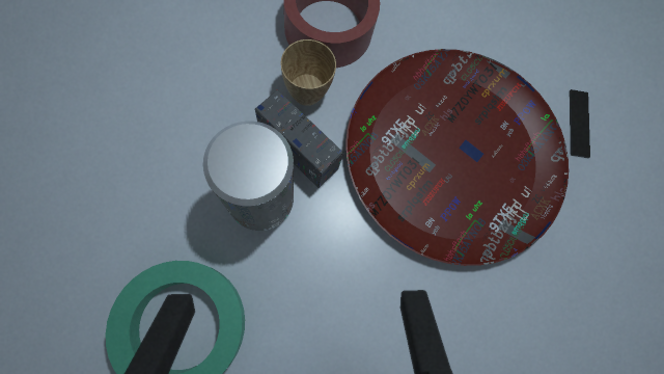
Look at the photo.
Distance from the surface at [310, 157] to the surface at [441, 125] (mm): 165 mm
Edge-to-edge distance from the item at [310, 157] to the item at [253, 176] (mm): 16 mm
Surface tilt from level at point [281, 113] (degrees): 0°
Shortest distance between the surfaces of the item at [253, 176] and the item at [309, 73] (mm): 69 mm
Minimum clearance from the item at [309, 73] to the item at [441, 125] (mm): 32 mm
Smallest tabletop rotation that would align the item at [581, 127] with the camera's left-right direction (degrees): 82°
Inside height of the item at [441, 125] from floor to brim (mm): 15 mm
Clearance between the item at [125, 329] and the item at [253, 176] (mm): 48 mm
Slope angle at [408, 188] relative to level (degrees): 0°
